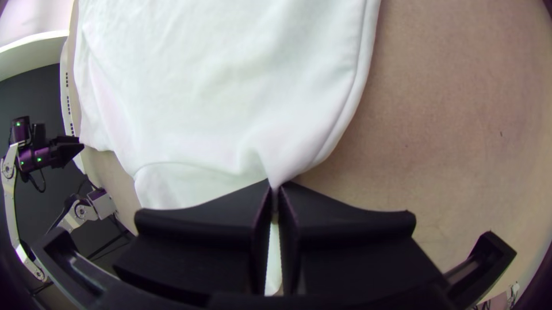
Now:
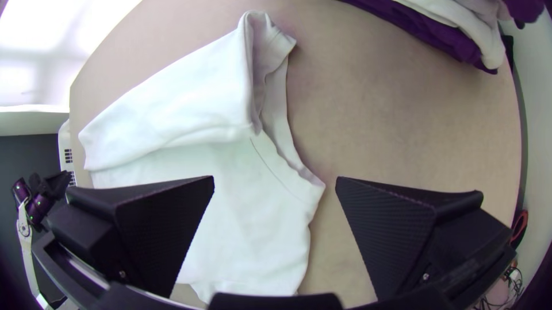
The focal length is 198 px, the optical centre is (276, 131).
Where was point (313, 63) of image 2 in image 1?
out of view
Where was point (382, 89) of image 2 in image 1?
out of view
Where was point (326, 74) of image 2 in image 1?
out of view
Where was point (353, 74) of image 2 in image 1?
out of view
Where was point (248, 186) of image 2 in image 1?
[298, 29]
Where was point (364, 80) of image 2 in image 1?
out of view
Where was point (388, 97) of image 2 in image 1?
out of view
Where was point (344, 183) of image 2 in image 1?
on the gripper
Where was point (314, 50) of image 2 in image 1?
out of view
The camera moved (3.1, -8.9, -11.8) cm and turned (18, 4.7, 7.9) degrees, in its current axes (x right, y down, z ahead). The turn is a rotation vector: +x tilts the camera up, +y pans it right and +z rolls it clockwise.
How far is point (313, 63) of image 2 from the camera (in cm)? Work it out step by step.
Same point in image 1: out of view, so can't triangulate
Depth by eye ≈ 20.4 cm
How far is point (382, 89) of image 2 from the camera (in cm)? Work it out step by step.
Same point in image 1: out of view, so can't triangulate
Depth by eye ≈ 18.4 cm
